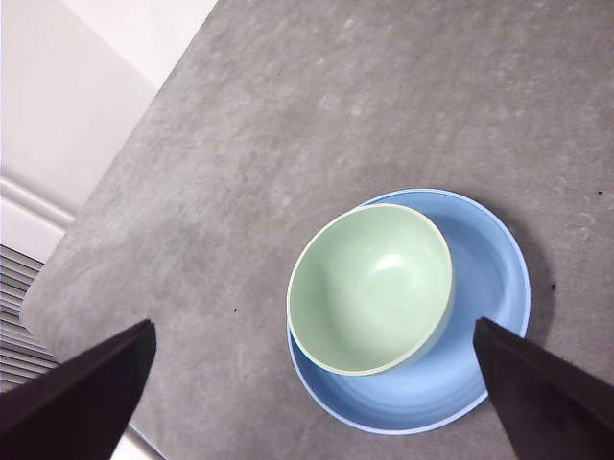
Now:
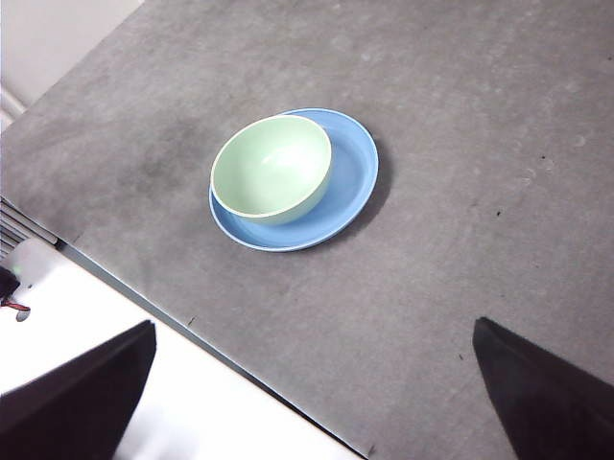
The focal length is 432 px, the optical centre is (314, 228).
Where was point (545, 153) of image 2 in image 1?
[601, 186]
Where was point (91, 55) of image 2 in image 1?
[107, 175]
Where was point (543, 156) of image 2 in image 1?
[599, 191]
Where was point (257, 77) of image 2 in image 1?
[250, 162]
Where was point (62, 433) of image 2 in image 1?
on the gripper
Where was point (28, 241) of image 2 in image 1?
hidden
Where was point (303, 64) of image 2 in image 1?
[294, 136]
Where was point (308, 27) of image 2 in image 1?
[294, 93]
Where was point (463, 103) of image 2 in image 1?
[478, 141]
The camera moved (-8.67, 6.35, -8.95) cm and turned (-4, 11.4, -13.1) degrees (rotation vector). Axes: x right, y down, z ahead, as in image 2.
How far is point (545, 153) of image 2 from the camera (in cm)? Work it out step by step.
Match in image 1: (601, 186)
Lens distortion: small
Without the rotation = (601, 186) rotated by (4, -11.4, 13.1) degrees = (497, 212)
Disparity in y = 212 - 153 = 59 px
Pixels from centre = 212 - 228 = -16 px
Depth = (focal length · move down - pixels from centre · move ahead) / disparity = (432 · 6.35 - (-16) · (-8.95)) / 59 = (2743.2 - 143.2) / 59 = 2600 / 59 = 44.1 cm
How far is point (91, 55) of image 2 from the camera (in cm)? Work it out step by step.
Match in image 1: (107, 175)
Lens distortion: small
Without the rotation = (107, 175) rotated by (4, -11.4, 13.1) degrees = (9, 72)
Disparity in x = 9 - 91 = -82 px
Pixels from centre = 9 - 314 = -305 px
Depth = (focal length · move right - pixels from centre · move ahead) / disparity = (432 · (-8.67) - (-305) · (-8.95)) / (-82) = (-3745.44 - 2729.75) / (-82) = -6475.19 / (-82) = 79.0 cm
